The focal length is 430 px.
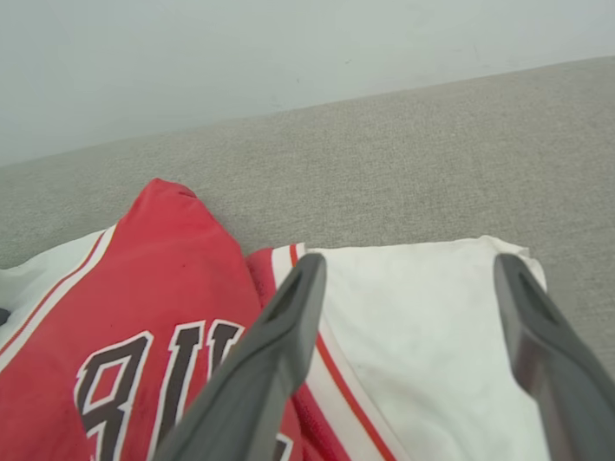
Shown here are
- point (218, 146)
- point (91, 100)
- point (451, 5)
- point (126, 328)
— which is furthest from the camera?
point (91, 100)

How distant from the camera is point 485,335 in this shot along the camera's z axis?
17.6 centimetres

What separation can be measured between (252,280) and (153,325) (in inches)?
1.95

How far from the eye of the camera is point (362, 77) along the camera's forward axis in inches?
22.02

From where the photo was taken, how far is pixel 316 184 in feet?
0.97

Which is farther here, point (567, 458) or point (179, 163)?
point (179, 163)

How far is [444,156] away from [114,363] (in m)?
0.22

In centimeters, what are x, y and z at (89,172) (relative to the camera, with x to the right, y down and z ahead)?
(-18.6, -5.1, 41.8)

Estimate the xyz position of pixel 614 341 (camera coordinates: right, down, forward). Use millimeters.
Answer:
(131, 48, 157)

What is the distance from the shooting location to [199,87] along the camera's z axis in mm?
597

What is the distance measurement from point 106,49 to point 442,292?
54.9 centimetres

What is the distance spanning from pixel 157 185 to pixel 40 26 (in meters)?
0.41

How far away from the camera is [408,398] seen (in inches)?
6.65

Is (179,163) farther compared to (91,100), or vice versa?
(91,100)

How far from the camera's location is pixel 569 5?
0.47 metres

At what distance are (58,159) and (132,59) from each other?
0.18 meters

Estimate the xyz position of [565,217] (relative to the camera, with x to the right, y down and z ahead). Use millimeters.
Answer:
(142, -8, 213)

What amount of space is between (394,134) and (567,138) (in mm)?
128

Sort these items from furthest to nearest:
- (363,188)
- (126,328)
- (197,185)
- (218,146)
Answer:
1. (218,146)
2. (197,185)
3. (363,188)
4. (126,328)

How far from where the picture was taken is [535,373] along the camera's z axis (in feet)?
0.24

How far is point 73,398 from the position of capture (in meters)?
0.18

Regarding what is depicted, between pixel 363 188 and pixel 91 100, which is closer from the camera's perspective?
pixel 363 188

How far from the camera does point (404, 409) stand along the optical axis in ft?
0.55
